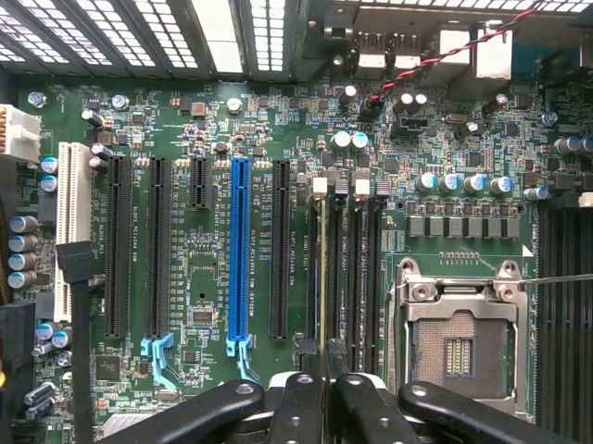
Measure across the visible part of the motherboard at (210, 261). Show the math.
Physical span ~ 26.8 cm
Edges: (20, 261), (536, 261)
Span in the image = 536 - 20 = 516 px
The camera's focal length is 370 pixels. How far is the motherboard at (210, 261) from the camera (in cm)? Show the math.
Depth = focal length * physical span / span in the image = 370 * 26.8 / 516 = 19.2 cm
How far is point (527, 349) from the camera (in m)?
0.196
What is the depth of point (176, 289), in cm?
18.9
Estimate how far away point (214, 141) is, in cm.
19.0
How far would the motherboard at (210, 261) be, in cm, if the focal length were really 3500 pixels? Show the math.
Depth = focal length * physical span / span in the image = 3500 * 26.8 / 516 = 181.8 cm
